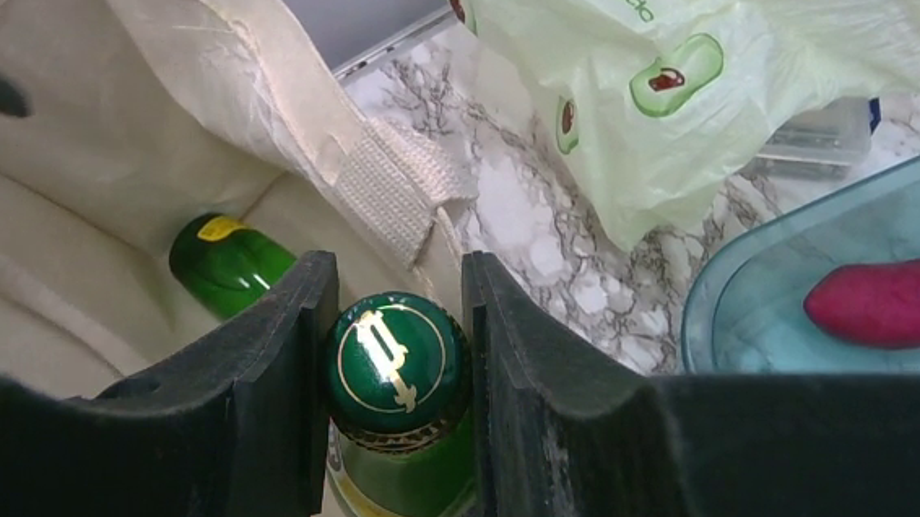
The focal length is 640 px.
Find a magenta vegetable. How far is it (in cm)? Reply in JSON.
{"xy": [881, 299], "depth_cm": 35.7}
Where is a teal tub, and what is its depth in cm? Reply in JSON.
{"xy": [751, 311], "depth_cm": 41.2}
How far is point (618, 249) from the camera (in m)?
0.460
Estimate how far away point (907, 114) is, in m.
0.460
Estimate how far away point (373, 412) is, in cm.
10.5
